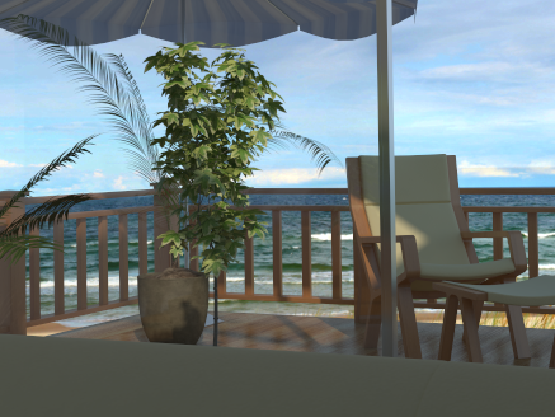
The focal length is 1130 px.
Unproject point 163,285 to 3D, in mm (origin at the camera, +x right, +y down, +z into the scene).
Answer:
(-491, 329, 4938)

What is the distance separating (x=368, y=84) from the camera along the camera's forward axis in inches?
174

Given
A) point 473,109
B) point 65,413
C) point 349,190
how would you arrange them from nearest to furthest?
point 65,413, point 349,190, point 473,109

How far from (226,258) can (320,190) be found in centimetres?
71

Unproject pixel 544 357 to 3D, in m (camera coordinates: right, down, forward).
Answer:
(1.28, 0.71, 5.39)

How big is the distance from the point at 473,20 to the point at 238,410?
9.09 metres

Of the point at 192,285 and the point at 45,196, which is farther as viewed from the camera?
the point at 45,196

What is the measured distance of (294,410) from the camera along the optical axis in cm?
184

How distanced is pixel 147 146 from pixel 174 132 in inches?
27.0

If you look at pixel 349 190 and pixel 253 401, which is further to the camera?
pixel 349 190

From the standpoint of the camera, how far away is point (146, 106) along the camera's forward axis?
493cm

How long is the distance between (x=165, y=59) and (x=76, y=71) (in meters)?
1.37

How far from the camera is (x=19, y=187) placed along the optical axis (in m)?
5.29

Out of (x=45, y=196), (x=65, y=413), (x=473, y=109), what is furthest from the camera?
(x=473, y=109)

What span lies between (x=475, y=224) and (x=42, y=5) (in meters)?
6.28

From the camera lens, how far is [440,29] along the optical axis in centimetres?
1057

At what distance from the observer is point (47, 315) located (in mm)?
5246

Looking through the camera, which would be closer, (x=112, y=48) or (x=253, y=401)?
(x=253, y=401)

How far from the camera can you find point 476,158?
10.6 meters

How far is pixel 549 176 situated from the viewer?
10.4 meters

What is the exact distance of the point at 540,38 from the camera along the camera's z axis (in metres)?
10.4

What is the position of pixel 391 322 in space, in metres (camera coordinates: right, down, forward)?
(0.45, 0.44, 4.41)

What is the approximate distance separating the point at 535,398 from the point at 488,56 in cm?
912
